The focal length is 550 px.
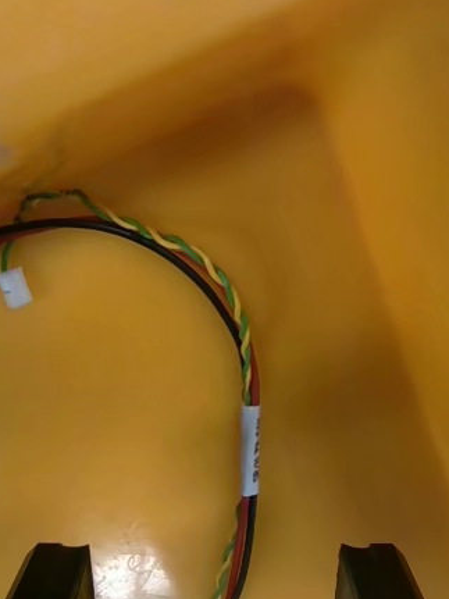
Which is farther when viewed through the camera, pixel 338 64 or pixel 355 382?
pixel 355 382

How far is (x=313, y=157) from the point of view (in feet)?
0.371

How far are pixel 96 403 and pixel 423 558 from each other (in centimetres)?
9.5

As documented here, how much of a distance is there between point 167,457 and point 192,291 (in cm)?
4.2

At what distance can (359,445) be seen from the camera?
13.4cm

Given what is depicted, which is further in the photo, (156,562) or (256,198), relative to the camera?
(156,562)

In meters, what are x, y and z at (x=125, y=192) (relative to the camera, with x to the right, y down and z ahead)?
(-0.020, -0.022, 0.113)

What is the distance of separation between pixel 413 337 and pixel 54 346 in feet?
0.264

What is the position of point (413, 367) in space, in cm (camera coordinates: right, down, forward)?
(4.4, 1.6, 12.7)

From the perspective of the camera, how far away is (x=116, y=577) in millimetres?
141

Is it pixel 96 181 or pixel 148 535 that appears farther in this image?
pixel 148 535

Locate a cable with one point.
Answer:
(249, 449)

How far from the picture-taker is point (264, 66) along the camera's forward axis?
10.8cm

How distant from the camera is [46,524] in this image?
0.135m

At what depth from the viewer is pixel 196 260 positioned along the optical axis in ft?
0.385

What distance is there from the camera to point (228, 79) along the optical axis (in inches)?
4.27

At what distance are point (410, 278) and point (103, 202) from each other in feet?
0.223

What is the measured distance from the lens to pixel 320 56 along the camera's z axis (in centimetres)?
10.8
